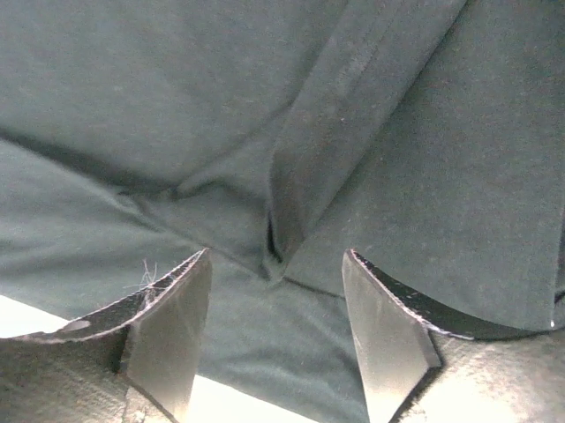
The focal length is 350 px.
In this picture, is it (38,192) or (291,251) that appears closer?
(291,251)

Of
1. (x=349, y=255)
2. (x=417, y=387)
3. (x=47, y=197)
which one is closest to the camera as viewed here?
(x=417, y=387)

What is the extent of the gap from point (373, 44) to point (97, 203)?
0.608ft

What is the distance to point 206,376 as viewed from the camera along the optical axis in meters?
0.247

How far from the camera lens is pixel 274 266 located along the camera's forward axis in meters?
0.205

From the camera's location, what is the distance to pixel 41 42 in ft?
0.628

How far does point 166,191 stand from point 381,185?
123mm

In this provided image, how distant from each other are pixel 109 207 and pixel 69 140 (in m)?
0.046

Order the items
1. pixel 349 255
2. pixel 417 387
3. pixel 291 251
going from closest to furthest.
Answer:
pixel 417 387 < pixel 349 255 < pixel 291 251

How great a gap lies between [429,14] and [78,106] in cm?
19.1

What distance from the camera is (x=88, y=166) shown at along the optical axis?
8.31 inches

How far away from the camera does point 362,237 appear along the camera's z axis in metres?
0.187

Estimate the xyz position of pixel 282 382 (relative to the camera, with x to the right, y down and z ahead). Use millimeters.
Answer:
(1, 116, 233)

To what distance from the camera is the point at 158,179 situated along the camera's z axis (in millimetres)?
203

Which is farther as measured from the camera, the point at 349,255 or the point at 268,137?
the point at 268,137

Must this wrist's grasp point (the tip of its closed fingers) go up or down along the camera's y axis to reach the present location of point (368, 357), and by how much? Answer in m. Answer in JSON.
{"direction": "down", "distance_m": 0.024}

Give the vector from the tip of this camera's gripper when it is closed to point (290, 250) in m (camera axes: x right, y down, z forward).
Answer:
(0.007, 0.001, 0.050)

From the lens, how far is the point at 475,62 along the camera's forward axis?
0.490 ft

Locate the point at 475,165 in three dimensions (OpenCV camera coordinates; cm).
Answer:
(9.2, -2.2, 16.3)

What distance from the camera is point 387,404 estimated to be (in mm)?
89

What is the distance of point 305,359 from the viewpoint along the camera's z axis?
22.2cm

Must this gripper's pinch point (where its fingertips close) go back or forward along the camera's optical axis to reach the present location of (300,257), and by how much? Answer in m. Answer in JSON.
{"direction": "forward", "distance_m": 0.050}

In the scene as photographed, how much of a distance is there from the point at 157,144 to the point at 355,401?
202 mm

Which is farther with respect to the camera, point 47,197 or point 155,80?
point 47,197

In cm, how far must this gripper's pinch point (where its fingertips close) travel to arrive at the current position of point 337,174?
5.9

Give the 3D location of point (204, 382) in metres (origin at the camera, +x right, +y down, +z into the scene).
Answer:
(-0.056, 0.124, 0.251)

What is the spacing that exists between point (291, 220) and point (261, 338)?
3.39 inches
